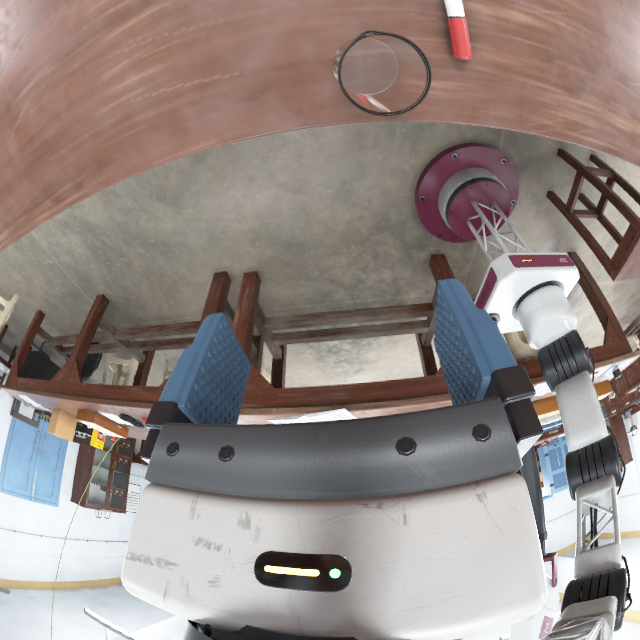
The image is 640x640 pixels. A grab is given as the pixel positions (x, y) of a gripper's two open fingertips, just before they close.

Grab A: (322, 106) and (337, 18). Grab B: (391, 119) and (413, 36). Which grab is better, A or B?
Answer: B

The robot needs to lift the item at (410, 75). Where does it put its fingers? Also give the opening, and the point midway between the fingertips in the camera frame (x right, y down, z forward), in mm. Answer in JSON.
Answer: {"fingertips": [[356, 115], [400, 29]], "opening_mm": 90, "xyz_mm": [47, -202, 168]}

